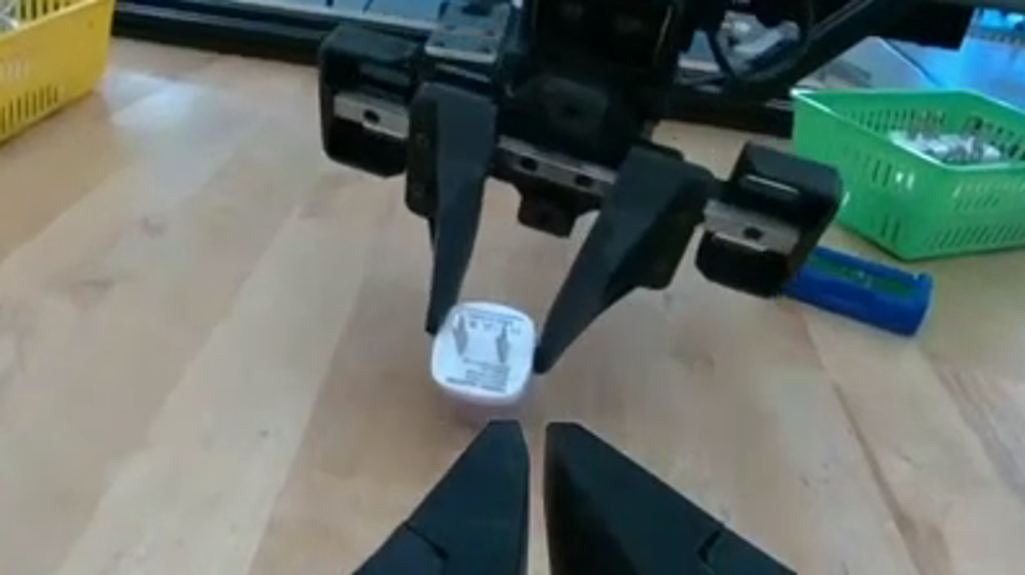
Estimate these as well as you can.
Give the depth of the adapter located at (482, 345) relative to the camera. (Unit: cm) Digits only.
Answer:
24.9
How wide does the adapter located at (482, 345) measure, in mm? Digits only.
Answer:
30
